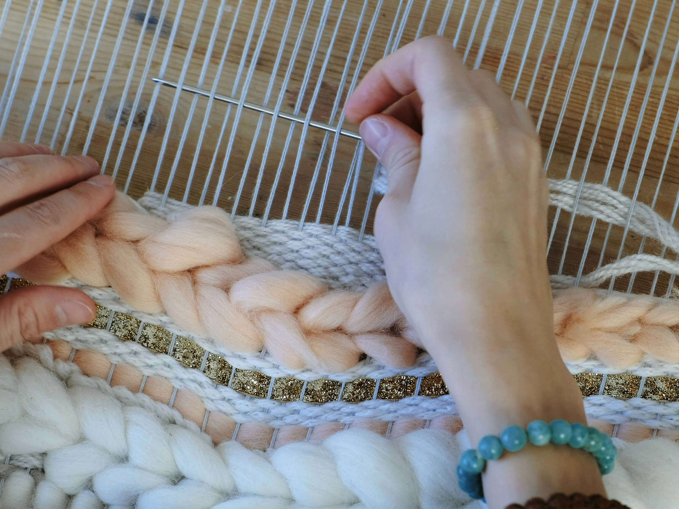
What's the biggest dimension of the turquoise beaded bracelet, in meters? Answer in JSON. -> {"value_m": 0.063}
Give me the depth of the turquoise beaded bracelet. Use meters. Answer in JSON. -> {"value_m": 0.367}
